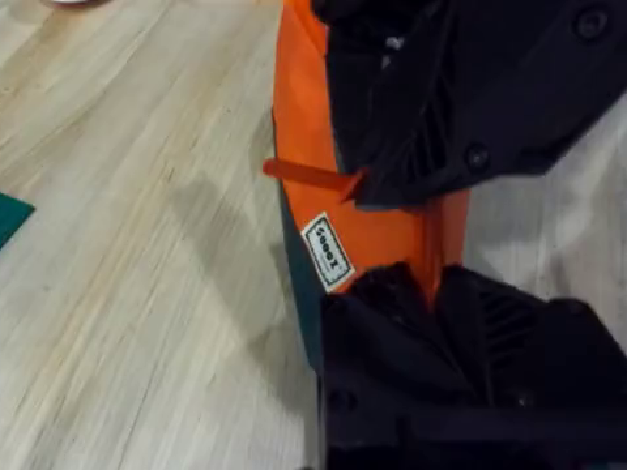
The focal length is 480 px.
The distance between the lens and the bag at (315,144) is 212 mm.
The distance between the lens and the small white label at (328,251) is 210 mm.
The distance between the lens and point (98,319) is 266 mm.
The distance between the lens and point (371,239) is 198 mm.
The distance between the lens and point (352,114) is 162 mm.
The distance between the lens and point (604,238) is 292 mm.
